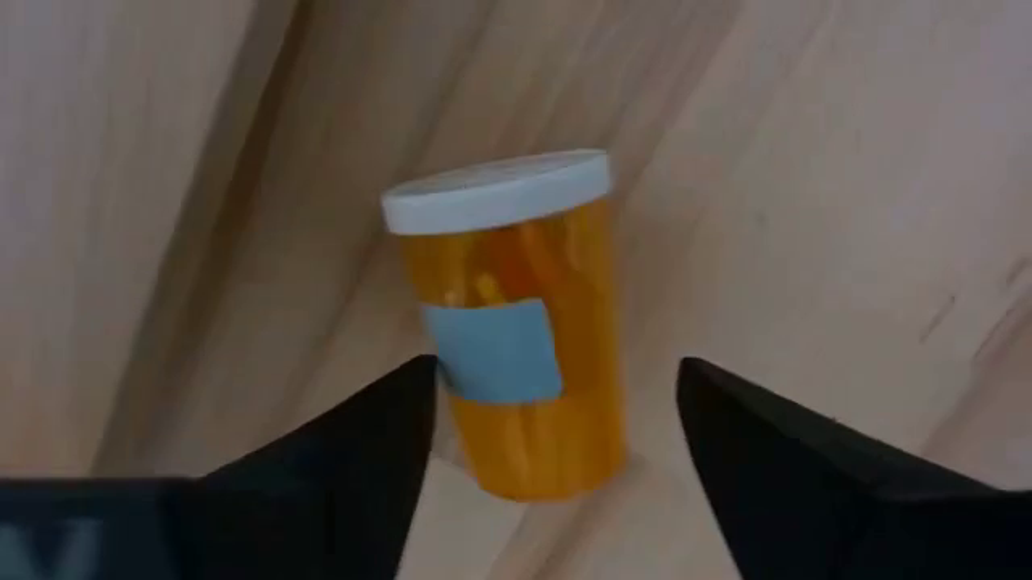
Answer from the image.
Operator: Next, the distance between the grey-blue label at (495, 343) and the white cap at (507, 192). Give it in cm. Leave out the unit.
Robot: 2.7
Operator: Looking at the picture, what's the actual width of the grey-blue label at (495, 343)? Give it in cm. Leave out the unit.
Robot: 2.3
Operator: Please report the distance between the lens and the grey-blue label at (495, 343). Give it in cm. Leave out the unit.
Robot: 9.4
